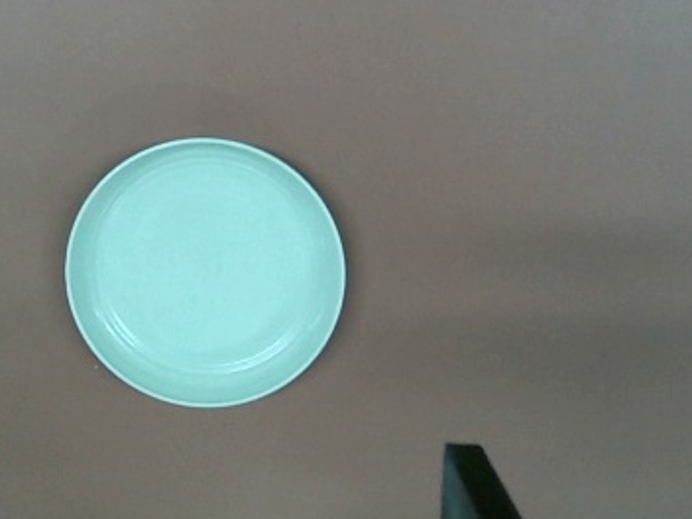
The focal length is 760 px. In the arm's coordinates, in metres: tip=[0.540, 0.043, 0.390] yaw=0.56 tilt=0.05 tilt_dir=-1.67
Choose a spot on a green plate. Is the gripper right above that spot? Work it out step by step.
Green plate: pixel (203, 254)
Where the gripper would land: (271, 185)
Error right in the image ~ -0.050 m
Error up in the image ~ -0.051 m
Image right, in the arm's axes = (cos(yaw), sin(yaw)) = (cos(0.56), sin(0.56)) = (0.847, 0.531)
Image up, in the arm's axes = (-sin(yaw), cos(yaw)) = (-0.531, 0.847)
Move = error right * image right + error up * image up = -0.050 * (0.847, 0.531) + (-0.051) * (-0.531, 0.847) = (-0.015, -0.070) m
Goal = tip + move = (0.540, 0.043) + (-0.015, -0.070) = (0.525, -0.027) m
Distance to move = sqrt((-0.015)**2 + (-0.070)**2) = 0.072 m
Lined up (within 0.02 m)? 0.072 >= 0.02, so no
